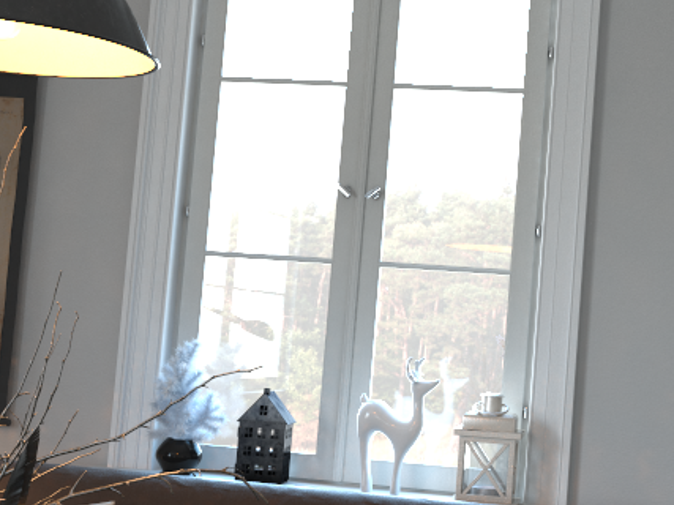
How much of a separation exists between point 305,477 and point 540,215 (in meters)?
1.08

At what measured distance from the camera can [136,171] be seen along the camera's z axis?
451 centimetres

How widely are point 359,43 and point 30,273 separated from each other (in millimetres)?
1283

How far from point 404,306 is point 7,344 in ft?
4.19

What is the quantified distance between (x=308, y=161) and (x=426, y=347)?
698 mm

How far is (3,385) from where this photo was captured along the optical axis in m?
4.59

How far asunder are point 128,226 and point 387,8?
42.1 inches

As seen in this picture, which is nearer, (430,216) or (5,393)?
(430,216)

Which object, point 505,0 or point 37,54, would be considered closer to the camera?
point 37,54

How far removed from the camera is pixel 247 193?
449 cm

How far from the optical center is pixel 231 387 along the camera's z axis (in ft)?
14.6

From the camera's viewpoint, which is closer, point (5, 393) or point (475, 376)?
point (475, 376)

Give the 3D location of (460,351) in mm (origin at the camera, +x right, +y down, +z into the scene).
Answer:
(374, 300, 4246)

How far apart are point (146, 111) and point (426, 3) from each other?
95cm

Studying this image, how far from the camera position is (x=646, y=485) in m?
4.01

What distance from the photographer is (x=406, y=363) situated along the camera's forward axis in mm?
4033

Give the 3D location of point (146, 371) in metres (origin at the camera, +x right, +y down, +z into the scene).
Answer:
(-0.59, 0.37, 4.48)

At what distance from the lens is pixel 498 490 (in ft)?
13.0

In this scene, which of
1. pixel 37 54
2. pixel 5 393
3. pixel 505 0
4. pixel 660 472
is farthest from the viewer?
pixel 5 393

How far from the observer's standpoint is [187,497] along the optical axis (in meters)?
3.78

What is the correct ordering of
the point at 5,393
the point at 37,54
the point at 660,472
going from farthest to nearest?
the point at 5,393
the point at 660,472
the point at 37,54

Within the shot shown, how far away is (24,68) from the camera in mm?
2567

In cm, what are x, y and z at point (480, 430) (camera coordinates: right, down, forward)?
(41, 50, 397)
